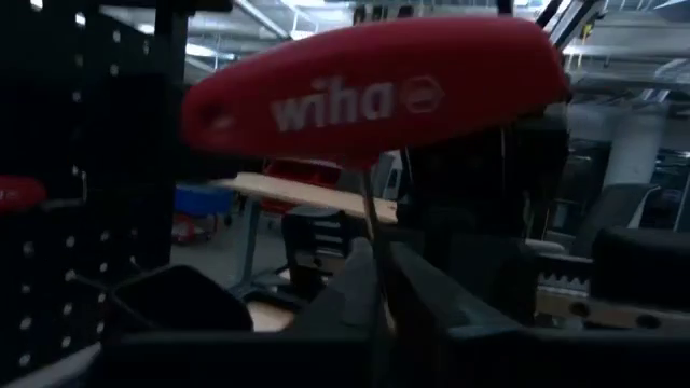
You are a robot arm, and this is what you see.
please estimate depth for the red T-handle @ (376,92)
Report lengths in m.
Roughly 0.069 m
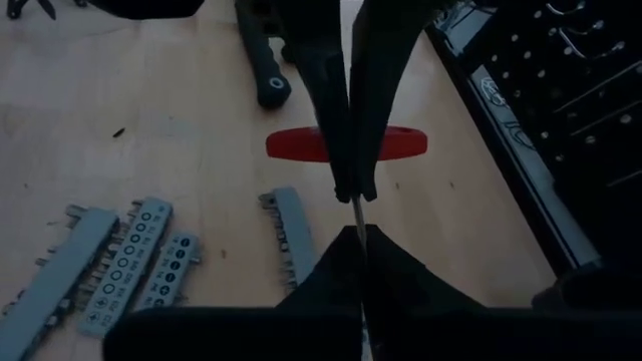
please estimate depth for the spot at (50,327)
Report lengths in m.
Roughly 0.166 m
